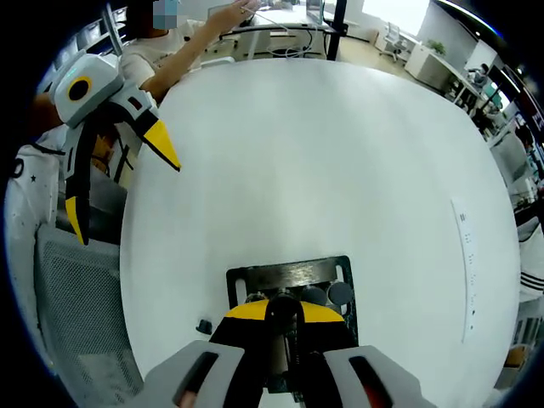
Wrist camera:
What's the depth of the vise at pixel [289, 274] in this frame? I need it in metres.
0.151
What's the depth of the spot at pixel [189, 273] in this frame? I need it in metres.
0.190
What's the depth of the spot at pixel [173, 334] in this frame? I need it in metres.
0.163
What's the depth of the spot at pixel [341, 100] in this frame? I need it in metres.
0.290
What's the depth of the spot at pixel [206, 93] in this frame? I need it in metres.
0.296
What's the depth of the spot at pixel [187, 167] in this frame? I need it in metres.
0.236
